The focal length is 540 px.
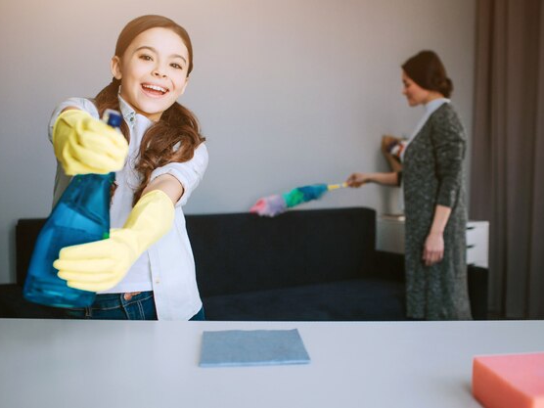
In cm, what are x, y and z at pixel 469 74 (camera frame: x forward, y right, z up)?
(373, 136, 89)

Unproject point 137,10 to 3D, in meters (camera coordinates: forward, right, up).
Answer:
(2.29, -0.56, 0.81)

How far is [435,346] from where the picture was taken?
0.92 m

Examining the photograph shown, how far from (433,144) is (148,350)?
1.65 meters

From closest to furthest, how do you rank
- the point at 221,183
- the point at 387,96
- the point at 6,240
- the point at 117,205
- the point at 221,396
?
the point at 221,396
the point at 117,205
the point at 6,240
the point at 221,183
the point at 387,96

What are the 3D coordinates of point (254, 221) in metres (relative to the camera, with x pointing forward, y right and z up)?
(2.61, -0.08, -0.08)

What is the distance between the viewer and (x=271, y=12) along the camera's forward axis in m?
2.78

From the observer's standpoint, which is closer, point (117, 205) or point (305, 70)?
point (117, 205)

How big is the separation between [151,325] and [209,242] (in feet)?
4.62

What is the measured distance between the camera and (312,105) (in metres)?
2.99

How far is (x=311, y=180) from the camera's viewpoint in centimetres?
303

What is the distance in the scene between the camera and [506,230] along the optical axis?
349 centimetres

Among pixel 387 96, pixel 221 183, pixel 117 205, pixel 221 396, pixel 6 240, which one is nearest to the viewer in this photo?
pixel 221 396

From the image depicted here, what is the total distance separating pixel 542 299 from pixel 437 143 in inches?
67.4

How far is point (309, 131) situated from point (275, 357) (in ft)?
7.41

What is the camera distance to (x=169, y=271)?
3.80ft

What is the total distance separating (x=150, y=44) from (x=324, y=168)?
1.99 m

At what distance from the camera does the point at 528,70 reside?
3.37 meters

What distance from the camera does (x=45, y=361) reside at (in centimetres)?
84

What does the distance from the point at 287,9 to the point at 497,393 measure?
8.28ft

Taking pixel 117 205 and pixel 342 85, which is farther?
pixel 342 85

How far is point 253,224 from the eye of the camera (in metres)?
2.60
